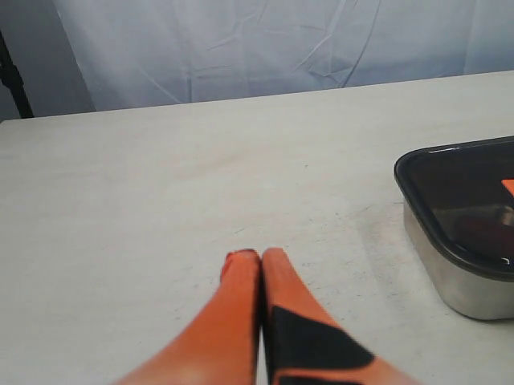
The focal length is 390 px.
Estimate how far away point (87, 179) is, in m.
0.512
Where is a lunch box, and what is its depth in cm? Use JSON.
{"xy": [450, 273], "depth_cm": 29.4}
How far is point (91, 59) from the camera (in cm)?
71.0
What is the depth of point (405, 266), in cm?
34.6
